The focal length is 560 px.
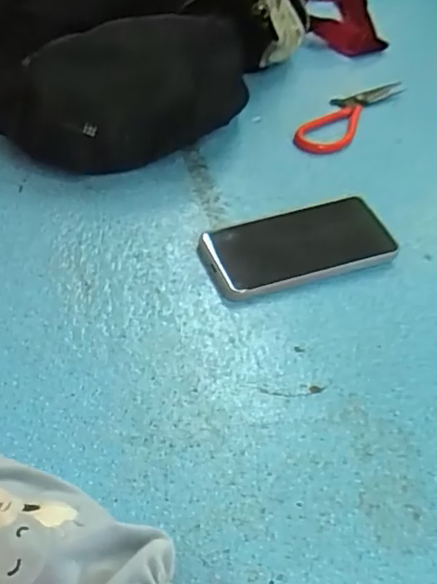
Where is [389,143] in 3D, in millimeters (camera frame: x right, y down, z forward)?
(159, -137, 659)

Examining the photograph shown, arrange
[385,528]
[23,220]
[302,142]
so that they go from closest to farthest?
1. [385,528]
2. [23,220]
3. [302,142]

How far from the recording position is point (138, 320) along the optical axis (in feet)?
1.53

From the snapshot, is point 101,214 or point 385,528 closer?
point 385,528

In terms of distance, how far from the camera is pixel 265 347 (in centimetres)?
47.3

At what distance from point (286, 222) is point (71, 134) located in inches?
8.30

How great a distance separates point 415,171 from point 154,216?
10.35 inches

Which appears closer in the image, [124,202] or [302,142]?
[124,202]

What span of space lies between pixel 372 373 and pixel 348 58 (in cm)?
44.0

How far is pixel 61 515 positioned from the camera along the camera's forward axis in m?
0.26

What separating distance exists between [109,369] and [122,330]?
40 mm

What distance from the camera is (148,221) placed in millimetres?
543

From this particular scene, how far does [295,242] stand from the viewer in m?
0.54

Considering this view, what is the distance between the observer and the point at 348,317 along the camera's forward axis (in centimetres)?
50.9

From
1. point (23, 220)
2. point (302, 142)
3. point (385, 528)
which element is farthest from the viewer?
point (302, 142)

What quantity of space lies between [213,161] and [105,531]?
438mm

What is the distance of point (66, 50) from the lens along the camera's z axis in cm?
54.2

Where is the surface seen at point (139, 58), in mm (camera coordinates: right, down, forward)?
(-83, -209, 576)

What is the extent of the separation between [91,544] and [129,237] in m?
0.33

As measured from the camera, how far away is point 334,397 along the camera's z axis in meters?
0.45

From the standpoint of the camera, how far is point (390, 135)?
669 millimetres

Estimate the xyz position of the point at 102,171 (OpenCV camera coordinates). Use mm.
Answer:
(-121, -113, 577)
